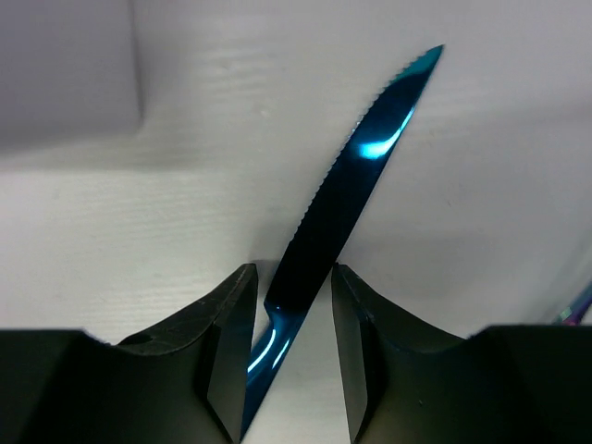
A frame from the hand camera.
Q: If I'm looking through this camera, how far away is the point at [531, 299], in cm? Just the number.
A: 15.2
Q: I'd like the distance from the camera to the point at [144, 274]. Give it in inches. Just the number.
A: 6.0
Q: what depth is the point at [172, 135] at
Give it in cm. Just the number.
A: 13.8
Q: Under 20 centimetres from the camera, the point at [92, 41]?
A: Yes.
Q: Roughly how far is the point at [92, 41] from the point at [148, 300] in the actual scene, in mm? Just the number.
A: 102
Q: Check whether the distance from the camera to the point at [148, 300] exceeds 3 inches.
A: Yes.
